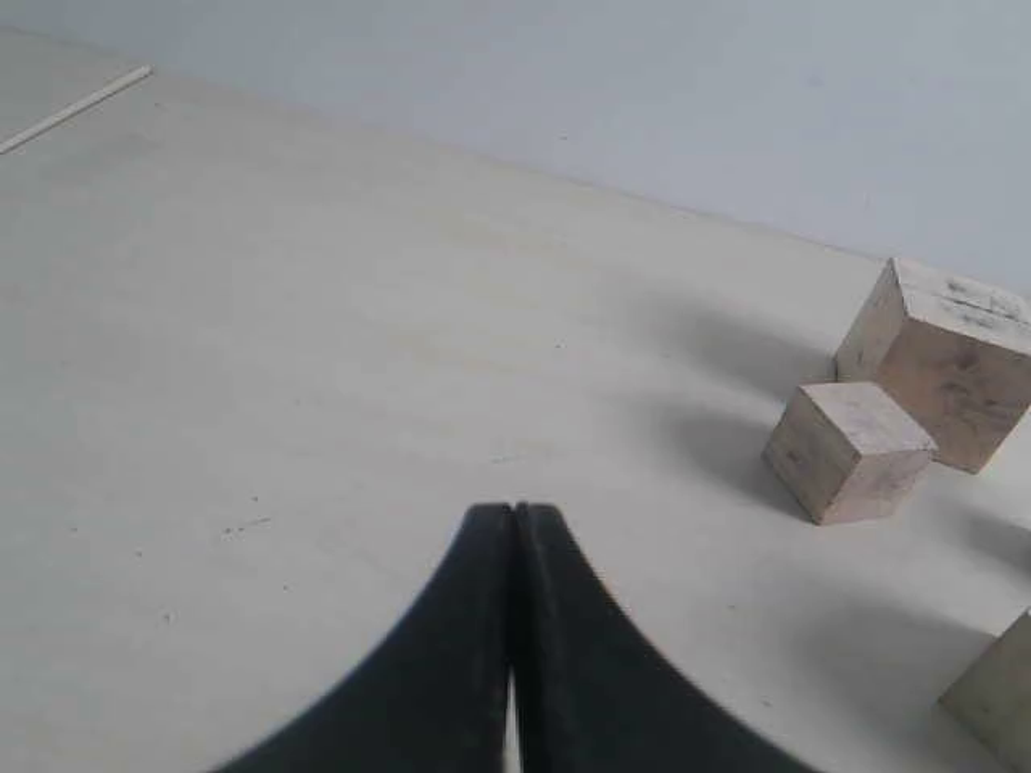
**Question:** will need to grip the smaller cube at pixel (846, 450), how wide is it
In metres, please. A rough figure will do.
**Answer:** 0.07 metres.

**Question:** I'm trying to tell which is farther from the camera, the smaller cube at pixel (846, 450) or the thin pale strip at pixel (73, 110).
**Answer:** The thin pale strip.

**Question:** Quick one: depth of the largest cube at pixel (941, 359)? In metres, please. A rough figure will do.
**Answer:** 0.41 metres.

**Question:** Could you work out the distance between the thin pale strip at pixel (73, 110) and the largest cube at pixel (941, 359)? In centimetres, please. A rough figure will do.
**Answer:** 61 centimetres.

